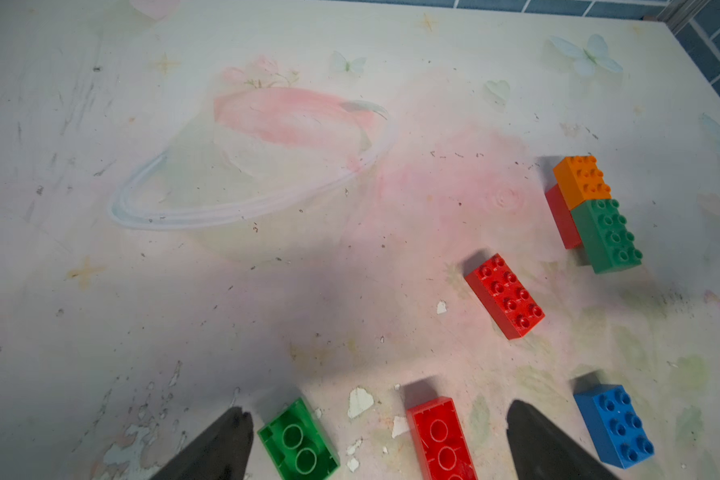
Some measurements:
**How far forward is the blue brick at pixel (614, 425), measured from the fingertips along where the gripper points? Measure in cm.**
7 cm.

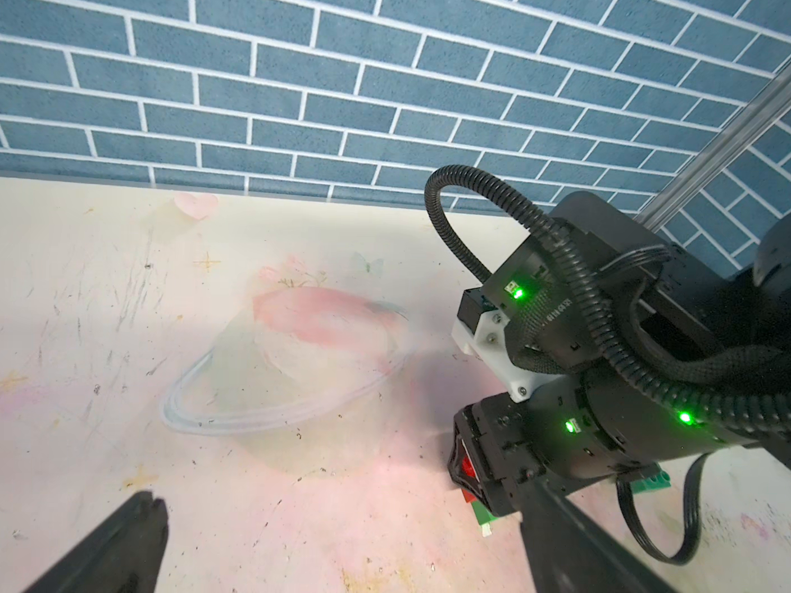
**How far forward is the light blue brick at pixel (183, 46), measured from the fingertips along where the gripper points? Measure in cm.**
39 cm.

